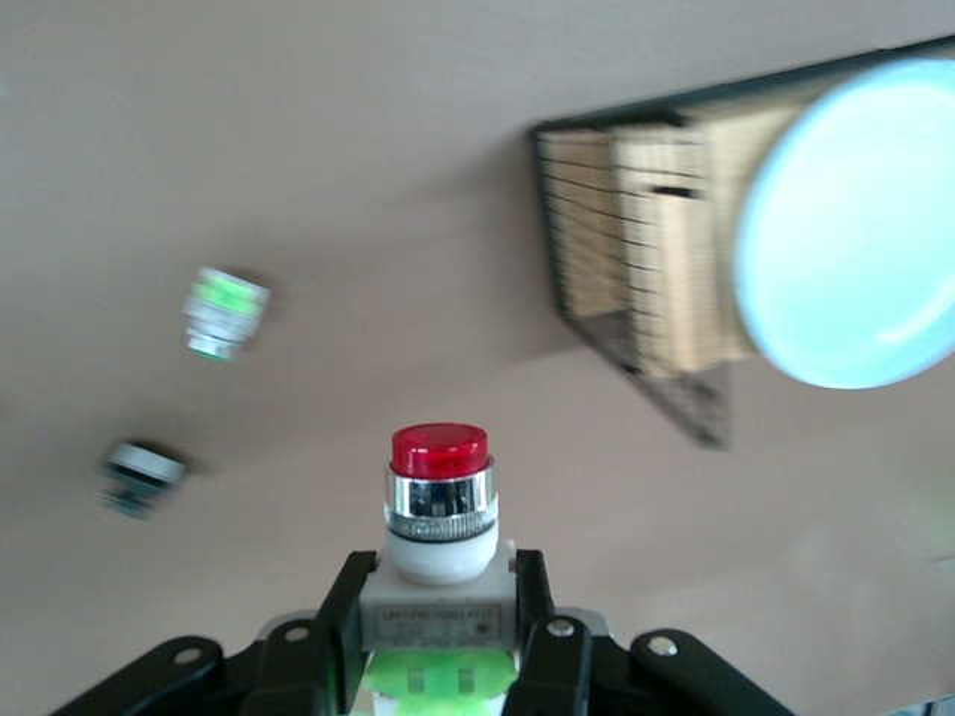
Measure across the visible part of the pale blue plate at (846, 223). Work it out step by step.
True span ~ 18.2 cm
Opposite edges: (845, 84), (845, 387)
Apparent span = 387 - 84 = 303 px
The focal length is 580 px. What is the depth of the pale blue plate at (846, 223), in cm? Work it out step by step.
Distance = focal length * true span / apparent span = 580 * 18.2 / 303 = 34.8 cm
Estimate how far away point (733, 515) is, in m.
0.617
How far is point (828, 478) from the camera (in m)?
0.624
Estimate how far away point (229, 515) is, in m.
0.513
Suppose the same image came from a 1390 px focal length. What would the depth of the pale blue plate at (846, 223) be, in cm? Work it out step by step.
Distance = focal length * true span / apparent span = 1390 * 18.2 / 303 = 83.5 cm
